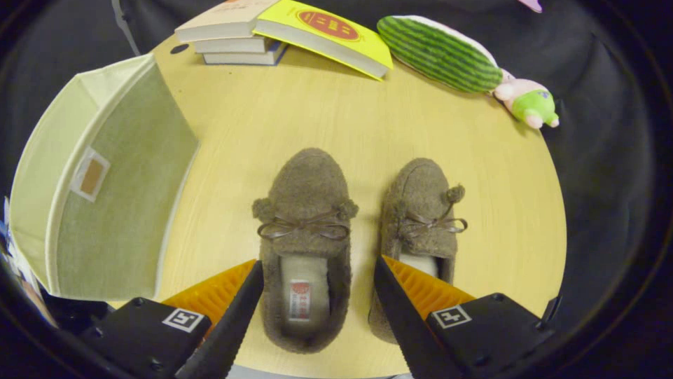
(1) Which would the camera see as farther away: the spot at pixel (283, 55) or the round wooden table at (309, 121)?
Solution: The spot at pixel (283, 55).
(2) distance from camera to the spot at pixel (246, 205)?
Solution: 27.1 cm.
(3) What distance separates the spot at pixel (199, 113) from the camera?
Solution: 32.2 cm.
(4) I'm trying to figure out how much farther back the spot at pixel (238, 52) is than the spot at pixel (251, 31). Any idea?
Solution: 4.9 cm.
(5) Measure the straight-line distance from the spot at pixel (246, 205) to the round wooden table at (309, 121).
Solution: 17.7 cm.
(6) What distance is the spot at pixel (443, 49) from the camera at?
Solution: 34.8 cm.
